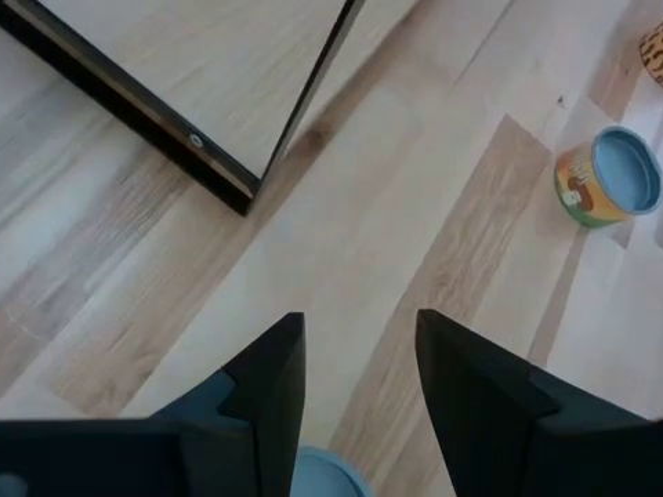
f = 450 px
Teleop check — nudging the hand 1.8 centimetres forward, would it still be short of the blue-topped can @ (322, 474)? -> yes
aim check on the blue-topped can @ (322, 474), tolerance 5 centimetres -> no
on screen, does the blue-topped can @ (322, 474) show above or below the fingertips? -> below
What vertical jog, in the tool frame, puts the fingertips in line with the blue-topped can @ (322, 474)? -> down: 8.2 centimetres
